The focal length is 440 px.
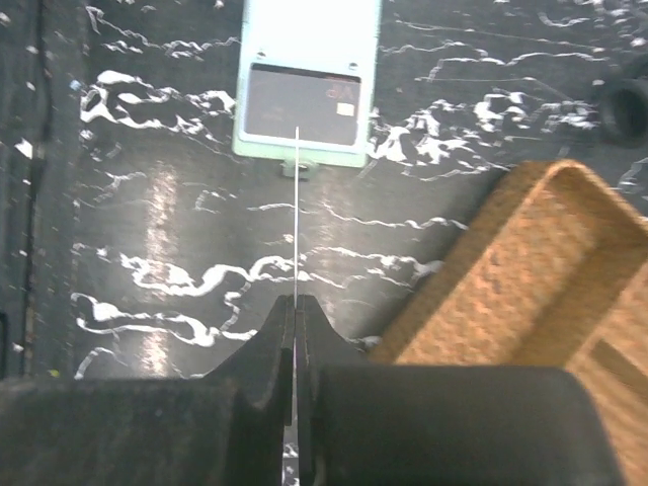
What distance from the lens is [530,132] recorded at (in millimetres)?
370

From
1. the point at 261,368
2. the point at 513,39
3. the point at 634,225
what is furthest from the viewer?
the point at 513,39

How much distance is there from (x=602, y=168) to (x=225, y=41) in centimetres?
32.8

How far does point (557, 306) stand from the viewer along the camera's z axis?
0.36 m

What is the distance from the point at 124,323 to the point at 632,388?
41.9 centimetres

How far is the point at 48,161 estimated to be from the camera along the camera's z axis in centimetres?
32.1

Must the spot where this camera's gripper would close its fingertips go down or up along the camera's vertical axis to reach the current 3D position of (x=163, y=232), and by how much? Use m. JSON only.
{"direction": "up", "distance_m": 0.029}

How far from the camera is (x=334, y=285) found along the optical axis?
0.35 meters

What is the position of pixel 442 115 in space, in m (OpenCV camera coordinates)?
(0.095, -0.102, 0.359)

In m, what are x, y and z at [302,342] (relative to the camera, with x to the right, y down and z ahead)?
(-0.005, 0.022, 0.098)

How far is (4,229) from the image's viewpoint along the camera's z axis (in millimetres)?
318

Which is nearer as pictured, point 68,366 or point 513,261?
point 68,366

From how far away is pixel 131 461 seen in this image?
29 millimetres

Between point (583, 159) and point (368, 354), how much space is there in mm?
244

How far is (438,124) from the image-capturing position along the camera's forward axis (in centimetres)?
35.9

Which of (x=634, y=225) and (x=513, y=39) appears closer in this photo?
(x=634, y=225)

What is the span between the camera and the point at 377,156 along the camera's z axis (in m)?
0.35

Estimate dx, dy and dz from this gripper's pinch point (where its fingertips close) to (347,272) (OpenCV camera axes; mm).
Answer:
(28, 3, 204)

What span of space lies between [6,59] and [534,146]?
0.42m

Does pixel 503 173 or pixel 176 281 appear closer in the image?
pixel 176 281

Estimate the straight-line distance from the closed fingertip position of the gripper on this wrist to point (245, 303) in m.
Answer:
0.20

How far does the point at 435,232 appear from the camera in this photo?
14.24 inches

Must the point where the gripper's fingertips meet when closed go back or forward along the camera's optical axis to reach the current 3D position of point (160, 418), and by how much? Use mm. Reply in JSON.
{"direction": "back", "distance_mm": 118}

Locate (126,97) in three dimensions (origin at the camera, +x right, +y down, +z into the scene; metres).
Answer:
(-0.150, -0.110, 0.325)

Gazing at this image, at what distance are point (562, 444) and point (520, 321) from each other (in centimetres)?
37.5

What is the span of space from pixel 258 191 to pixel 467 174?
0.557ft

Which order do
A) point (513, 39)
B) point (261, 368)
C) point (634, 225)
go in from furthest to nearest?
point (513, 39) > point (634, 225) > point (261, 368)
